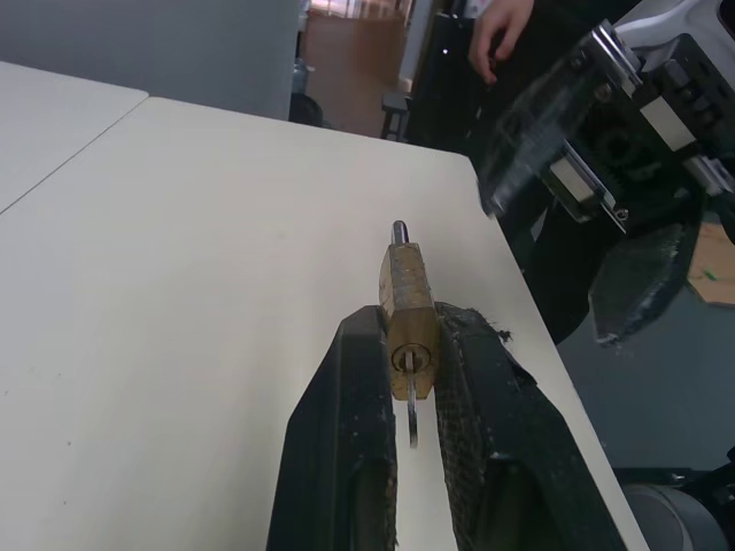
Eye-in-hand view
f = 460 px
farthest of the brass padlock at column 408, row 308 and pixel column 63, row 456:
Pixel column 63, row 456
pixel column 61, row 390 rearward offset from pixel column 671, row 118:
7.9 cm
est. distance pixel column 395, row 315 to the brass padlock at column 408, row 308:
0.3 cm
camera range to pixel column 94, row 158:
40.4 cm
